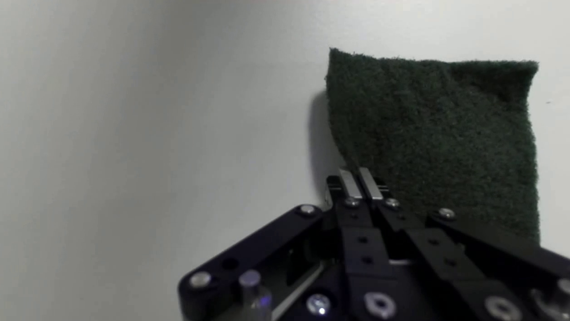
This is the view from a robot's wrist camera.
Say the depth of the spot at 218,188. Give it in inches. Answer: 6.8 inches.
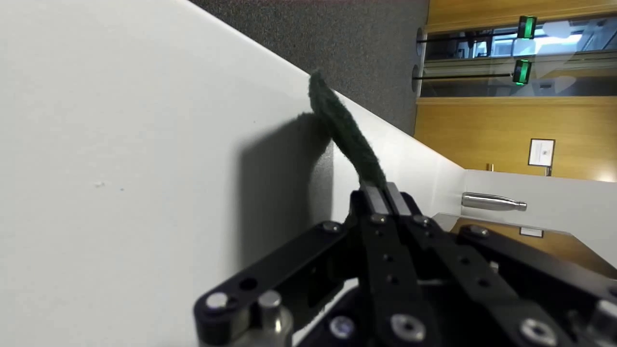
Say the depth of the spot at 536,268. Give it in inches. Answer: 3.9 inches.
